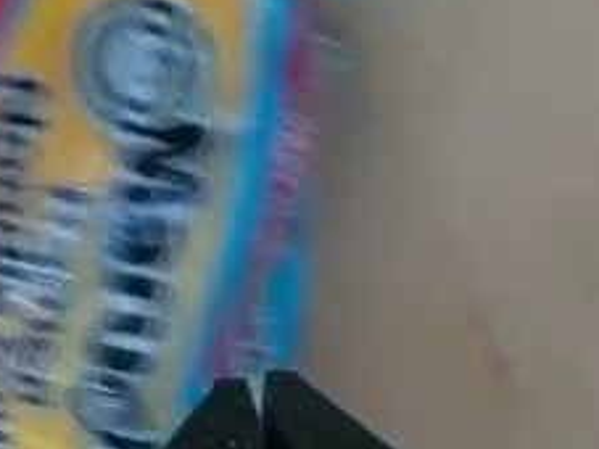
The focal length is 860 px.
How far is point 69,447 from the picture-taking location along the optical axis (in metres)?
0.129

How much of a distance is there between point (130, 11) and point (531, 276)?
0.072 meters

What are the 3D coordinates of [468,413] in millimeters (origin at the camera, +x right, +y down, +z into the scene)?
(26, 30, 139)

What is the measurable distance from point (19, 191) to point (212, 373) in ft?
0.137

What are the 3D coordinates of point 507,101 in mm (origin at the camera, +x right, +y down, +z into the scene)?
(31, -18, 138)

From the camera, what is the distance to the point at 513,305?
0.137 metres

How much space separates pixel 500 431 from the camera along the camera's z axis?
0.452ft

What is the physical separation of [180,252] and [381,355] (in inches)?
1.53

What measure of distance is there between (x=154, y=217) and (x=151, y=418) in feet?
0.099

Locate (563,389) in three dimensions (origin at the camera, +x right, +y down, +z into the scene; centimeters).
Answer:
(3.9, 2.5, 13.5)

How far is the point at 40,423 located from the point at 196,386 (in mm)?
27

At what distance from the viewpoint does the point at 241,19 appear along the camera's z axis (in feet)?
0.408

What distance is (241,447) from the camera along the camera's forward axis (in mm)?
81

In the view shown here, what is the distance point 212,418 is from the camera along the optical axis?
0.290 ft

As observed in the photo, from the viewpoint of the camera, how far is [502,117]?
13.8cm

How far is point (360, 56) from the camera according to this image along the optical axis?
14.4cm

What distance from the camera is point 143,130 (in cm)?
12.7

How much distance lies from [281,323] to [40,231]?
1.64 inches
